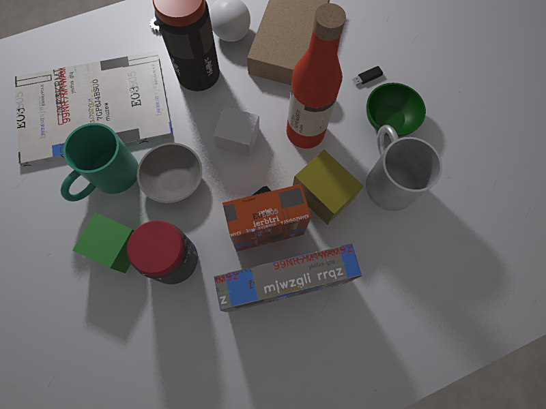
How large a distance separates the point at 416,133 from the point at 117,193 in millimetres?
461

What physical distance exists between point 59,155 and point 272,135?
31.5 centimetres

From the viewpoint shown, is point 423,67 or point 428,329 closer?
point 428,329

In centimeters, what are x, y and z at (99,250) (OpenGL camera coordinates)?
(-21.5, -5.7, -46.8)

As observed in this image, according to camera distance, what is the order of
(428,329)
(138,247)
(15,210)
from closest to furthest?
(138,247)
(428,329)
(15,210)

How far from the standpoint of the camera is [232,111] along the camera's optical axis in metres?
0.55

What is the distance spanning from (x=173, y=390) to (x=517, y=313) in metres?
0.47

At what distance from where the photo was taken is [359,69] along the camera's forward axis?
0.62 meters

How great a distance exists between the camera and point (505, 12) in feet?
2.17

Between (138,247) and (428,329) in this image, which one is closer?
(138,247)

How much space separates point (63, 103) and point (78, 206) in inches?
6.58

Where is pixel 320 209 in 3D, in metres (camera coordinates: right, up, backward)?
(0.065, -0.007, -0.515)

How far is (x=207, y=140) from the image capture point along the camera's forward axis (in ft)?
1.89

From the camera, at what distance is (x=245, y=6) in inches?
23.08

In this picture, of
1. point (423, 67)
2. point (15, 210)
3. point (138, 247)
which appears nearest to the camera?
point (138, 247)

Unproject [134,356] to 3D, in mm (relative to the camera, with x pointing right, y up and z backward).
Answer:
(-177, -196, -482)

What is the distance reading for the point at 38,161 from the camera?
1.812ft

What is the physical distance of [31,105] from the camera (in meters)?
0.57

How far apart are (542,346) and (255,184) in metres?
1.19

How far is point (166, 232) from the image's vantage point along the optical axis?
1.421 feet

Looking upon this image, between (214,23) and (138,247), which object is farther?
(214,23)

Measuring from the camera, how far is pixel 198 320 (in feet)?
1.63

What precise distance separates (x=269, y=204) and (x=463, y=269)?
29.6 centimetres
